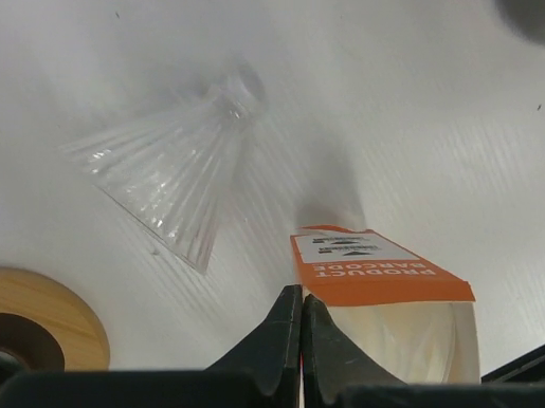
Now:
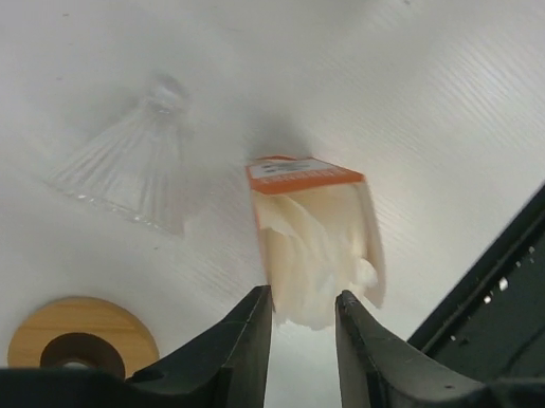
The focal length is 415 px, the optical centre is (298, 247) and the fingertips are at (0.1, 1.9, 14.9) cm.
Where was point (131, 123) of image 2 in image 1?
[193, 114]
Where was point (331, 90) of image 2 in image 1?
[421, 166]
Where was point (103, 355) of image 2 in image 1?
[43, 352]
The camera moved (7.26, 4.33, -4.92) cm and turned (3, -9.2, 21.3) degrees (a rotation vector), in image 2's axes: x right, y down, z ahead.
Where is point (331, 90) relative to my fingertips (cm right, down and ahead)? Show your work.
In image 1: (421, 166)
Lens distortion: small
Without the rotation = (421, 166) rotated by (-3, 9.2, -21.3) degrees = (458, 131)
Shift in x = 458 - 331 = 127 px
Pixels from centre = 458 - 298 = 160 px
Depth = (focal length · move right - pixels from centre · move ahead) / shift = (415 · 7.26 - 160 · (-4.92)) / 127 = (3012.9 - (-787.2)) / 127 = 3800.1 / 127 = 29.9 cm
Right of the camera = (x - centre x) · depth / focal length = (331 - 298) · 29.9 / 415 = 2.4 cm
Down from the camera = (y - centre y) · depth / focal length = (90 - 247) · 29.9 / 415 = -11.3 cm
Offset = (right, down, depth) - fingertips = (2.4, -11.3, 29.9) - (0.1, 1.9, 14.9) = (2.3, -13.2, 15.0) cm
Between the fingers? no
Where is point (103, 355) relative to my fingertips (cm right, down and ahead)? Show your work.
In image 1: (43, 352)
Lens distortion: small
Without the rotation = (43, 352) rotated by (-3, 9.2, -21.3) degrees = (177, 436)
Shift in y = 436 - 355 = 81 px
Pixels from centre = 436 - 247 = 189 px
Depth = (focal length · move down - pixels from centre · move ahead) / shift = (415 · 4.33 - 189 · (-4.92)) / 81 = (1796.95 - (-929.88)) / 81 = 2726.83 / 81 = 33.7 cm
Right of the camera ≈ -16.0 cm
Down from the camera ≈ 8.8 cm
Offset = (right, down, depth) - fingertips = (-16.0, 8.8, 33.7) - (0.1, 1.9, 14.9) = (-16.1, 6.9, 18.8) cm
Between the fingers? no
